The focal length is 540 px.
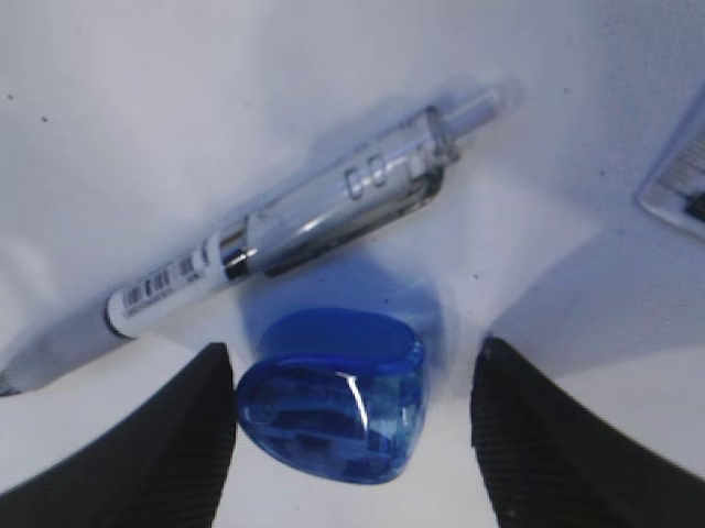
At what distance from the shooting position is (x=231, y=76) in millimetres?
100

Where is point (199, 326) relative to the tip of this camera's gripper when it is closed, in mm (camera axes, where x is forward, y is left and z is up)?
(11, 37, 5)

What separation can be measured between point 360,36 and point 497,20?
0.074 feet

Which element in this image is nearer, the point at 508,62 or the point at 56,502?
the point at 56,502

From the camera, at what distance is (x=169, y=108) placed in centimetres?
10.6

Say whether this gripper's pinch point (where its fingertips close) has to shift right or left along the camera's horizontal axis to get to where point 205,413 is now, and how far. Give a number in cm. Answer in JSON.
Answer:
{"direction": "left", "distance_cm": 2.6}

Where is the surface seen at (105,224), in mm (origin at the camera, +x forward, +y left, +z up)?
(122, 56, 4)

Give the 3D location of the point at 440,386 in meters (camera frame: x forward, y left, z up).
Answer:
(0.129, -0.020, -0.034)

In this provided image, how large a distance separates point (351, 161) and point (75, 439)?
5.09 inches

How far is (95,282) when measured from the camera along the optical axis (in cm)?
13.1

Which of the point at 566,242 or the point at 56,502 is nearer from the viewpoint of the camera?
the point at 56,502

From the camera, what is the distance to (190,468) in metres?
0.091

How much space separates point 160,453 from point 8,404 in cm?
11.2

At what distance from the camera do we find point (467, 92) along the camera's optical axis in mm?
94

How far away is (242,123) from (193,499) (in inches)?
2.69

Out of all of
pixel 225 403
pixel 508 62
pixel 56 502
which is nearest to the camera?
pixel 56 502

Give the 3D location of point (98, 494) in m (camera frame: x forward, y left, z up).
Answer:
(0.066, 0.031, -0.031)

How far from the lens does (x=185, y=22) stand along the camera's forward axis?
97 mm

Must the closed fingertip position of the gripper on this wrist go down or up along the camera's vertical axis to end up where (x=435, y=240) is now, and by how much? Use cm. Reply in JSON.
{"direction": "up", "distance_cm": 2.6}

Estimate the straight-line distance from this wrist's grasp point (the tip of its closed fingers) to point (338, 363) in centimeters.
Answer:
1.2

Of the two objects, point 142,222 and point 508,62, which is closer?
point 508,62

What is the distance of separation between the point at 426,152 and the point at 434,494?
10.2 cm

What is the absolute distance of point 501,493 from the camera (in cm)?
10.1

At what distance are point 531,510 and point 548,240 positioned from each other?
0.158 ft

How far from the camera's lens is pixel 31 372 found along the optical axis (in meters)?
0.134

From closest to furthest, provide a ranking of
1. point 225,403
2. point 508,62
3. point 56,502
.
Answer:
point 56,502 → point 508,62 → point 225,403

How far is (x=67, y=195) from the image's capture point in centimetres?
12.0
